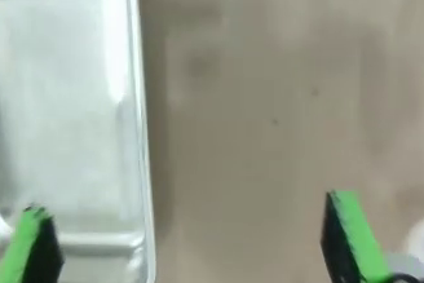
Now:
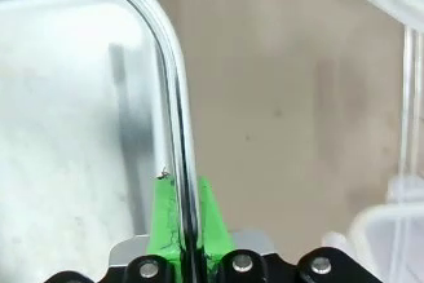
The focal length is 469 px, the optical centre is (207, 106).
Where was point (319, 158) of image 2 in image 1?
[364, 152]
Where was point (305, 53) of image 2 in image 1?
[351, 17]
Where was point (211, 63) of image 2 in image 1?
[229, 28]
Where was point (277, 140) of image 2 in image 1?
[312, 128]
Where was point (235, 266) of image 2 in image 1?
on the gripper
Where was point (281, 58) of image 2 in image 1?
[319, 23]
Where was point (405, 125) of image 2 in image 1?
out of view
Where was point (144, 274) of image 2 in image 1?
on the gripper
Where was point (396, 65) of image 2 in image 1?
out of view
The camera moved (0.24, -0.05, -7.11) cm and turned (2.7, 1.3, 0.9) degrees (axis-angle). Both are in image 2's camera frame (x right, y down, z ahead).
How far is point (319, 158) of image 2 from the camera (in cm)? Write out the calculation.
Same point in image 1: (364, 152)
Lens distortion: too large to triangulate
Estimated depth: about 31.1 cm
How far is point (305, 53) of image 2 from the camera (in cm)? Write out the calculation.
Same point in image 1: (351, 17)
Lens distortion: too large to triangulate
Estimated depth: about 30.2 cm
